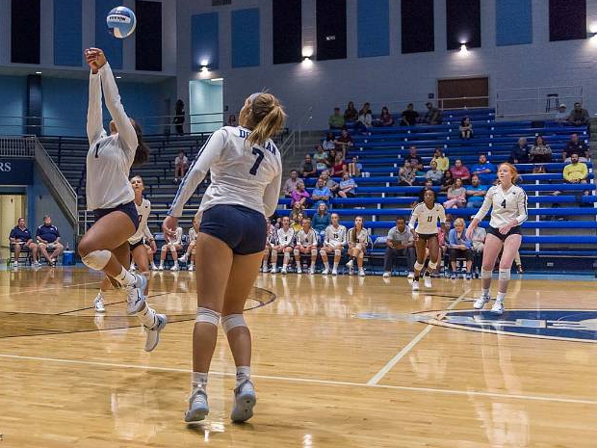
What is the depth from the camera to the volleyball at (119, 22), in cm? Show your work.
Edge pixels: (121, 5), (121, 38)
Physical size across the line of sight ≈ 26.2 cm
Size in pixels = 38 - 5 = 33 px
Focal length ≈ 720 px
Depth = focal length × physical size / size in pixels = 720 × 26.2 / 33 = 571.6 cm
